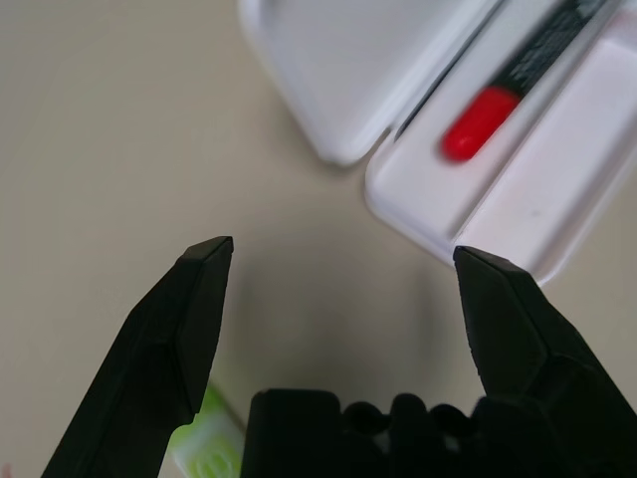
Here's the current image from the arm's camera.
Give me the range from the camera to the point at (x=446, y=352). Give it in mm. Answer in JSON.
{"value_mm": 157}
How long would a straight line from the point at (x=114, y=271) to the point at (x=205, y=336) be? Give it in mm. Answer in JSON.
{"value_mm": 116}
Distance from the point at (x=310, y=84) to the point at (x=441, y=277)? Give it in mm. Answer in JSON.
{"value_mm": 93}
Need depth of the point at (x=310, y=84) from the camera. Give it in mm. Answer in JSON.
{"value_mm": 140}
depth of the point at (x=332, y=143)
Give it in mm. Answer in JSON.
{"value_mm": 159}
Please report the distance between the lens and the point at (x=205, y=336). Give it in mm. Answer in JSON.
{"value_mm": 97}
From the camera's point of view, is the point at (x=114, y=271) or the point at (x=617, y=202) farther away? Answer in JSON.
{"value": "point at (x=114, y=271)"}
